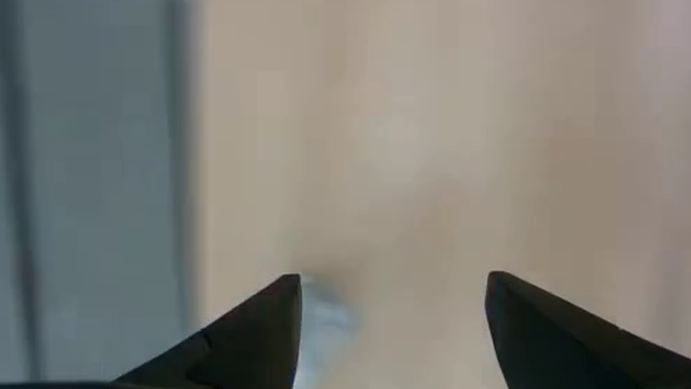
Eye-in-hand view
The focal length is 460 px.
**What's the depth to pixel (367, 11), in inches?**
7.9 in or so.

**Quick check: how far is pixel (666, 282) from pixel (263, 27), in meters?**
About 0.206 m.

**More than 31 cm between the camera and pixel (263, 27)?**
no

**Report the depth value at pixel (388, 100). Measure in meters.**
Around 0.202 m.

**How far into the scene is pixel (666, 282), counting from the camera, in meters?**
Approximately 0.178 m.

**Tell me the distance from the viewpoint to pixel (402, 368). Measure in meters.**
Around 0.212 m.

